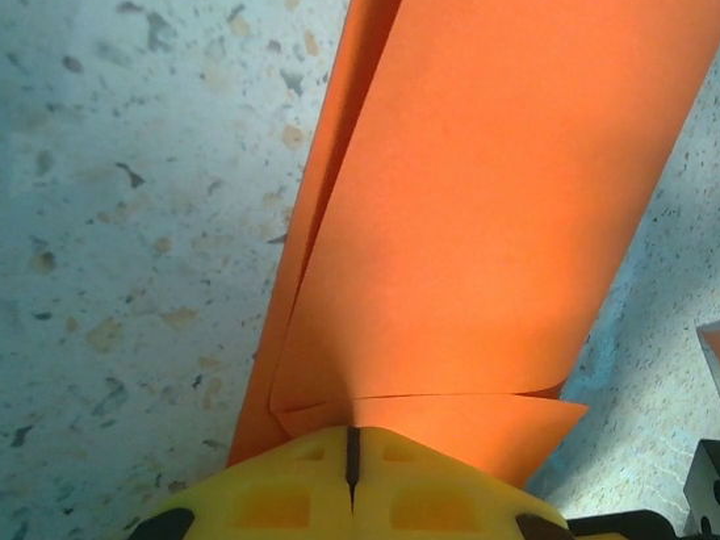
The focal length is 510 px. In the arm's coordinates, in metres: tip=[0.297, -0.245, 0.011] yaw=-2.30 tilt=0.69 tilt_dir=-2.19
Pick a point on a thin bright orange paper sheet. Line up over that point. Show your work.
Thin bright orange paper sheet: pixel (511, 92)
Spot straight below the gripper: (345, 446)
Gap right in the image ≈ 0.035 m
Gap up in the image ≈ 0.062 m
Image right, in the arm's axes = (cos(yaw), sin(yaw)) = (cos(-2.30), sin(-2.30)) = (-0.666, -0.746)
Image up, in the arm's axes = (-sin(yaw), cos(yaw)) = (0.746, -0.666)
Move = gap right · image right + gap up · image up = 0.035 · (-0.666, -0.746) + 0.062 · (0.746, -0.666) = (0.023, -0.067) m
Goal = tip + move = (0.297, -0.245) + (0.023, -0.067) = (0.320, -0.312) m
Distance to move = √(0.023² + (-0.067)²) = 0.071 m
Lined up already (within 0.02 m)? 0.071 ≥ 0.02, so no
